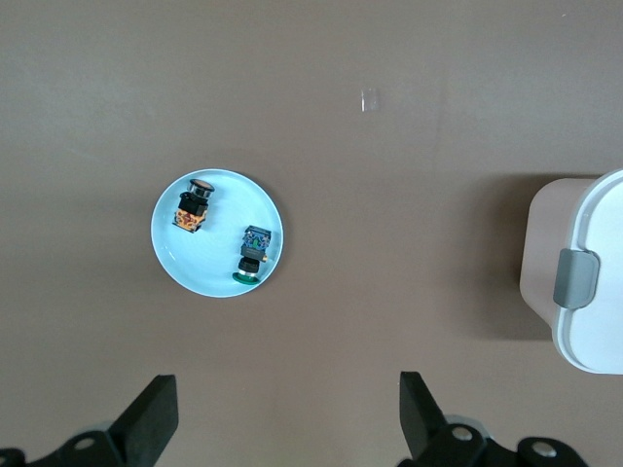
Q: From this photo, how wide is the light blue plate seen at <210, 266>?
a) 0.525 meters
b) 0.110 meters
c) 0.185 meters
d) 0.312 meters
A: c
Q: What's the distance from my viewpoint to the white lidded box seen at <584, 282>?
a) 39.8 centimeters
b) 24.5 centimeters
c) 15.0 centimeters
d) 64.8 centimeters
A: a
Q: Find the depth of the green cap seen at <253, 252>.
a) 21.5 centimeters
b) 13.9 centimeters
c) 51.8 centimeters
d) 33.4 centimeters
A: c
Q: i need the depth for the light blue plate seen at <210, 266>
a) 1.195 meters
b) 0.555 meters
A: b
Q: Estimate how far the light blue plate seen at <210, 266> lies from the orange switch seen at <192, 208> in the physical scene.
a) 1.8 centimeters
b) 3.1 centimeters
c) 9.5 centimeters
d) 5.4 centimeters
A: c
